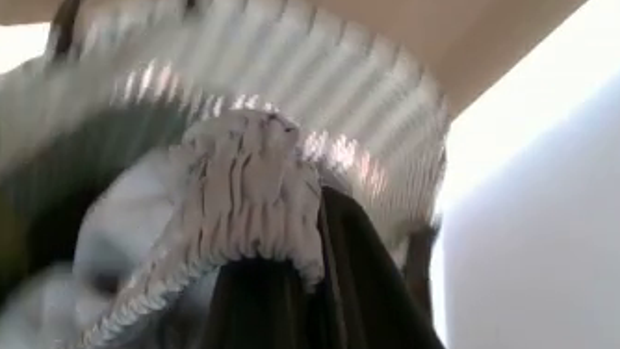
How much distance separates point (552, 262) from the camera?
31.98 inches

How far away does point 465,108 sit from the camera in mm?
1059

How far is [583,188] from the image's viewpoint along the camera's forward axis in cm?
81.2

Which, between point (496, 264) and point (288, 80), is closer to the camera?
point (288, 80)

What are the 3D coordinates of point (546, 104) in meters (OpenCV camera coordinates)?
(0.342, -0.098, 0.917)

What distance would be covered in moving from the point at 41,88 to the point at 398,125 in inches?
14.88

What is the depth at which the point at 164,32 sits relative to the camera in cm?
51.6

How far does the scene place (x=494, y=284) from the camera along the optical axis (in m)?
0.88

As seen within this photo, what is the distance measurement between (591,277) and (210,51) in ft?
1.74

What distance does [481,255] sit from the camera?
92.3cm

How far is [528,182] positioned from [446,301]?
0.22 m

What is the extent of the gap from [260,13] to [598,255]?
0.50 m

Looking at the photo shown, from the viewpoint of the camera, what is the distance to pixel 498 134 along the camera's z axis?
3.205 ft

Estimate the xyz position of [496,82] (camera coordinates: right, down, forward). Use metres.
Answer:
(0.294, -0.143, 1.001)

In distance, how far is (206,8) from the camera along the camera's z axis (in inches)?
20.86

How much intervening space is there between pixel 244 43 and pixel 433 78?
1.552 feet

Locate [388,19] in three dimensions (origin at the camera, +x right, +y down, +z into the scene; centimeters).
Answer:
(11.1, -22.1, 90.3)

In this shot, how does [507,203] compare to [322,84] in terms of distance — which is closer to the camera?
[322,84]

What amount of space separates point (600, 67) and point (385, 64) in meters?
0.38

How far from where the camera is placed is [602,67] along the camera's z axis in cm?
85.2

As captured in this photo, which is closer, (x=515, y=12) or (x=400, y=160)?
(x=400, y=160)
